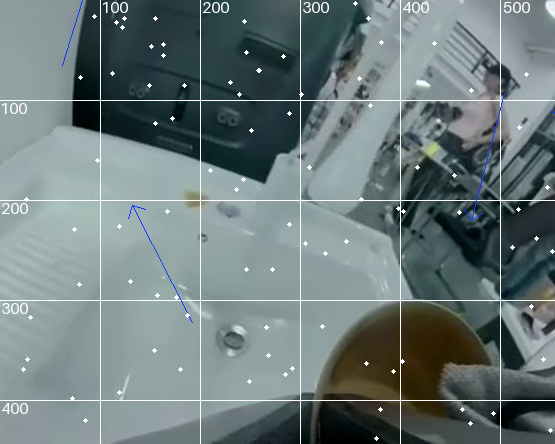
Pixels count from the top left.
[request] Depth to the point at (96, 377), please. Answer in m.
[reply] 0.247
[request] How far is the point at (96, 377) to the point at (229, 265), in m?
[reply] 0.257
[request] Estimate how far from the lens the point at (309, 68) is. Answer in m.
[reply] 0.508
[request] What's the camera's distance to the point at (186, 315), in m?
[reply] 0.378
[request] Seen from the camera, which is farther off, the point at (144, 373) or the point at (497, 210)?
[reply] point at (497, 210)
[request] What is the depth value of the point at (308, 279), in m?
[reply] 0.399
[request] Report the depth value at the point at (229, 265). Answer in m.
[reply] 0.390
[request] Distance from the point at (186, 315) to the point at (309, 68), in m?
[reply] 0.558
